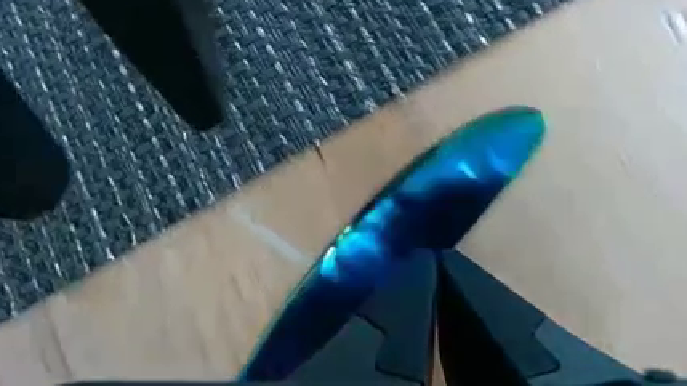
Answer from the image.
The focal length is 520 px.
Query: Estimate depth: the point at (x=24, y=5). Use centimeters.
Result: 15.9 cm
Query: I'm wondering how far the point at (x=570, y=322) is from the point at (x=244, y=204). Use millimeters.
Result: 82 mm
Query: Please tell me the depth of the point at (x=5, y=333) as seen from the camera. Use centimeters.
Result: 14.6 cm
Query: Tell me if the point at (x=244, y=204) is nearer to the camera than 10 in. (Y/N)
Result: Y
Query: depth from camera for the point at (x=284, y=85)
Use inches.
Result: 5.3 in
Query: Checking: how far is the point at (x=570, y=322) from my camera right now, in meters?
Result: 0.108 m
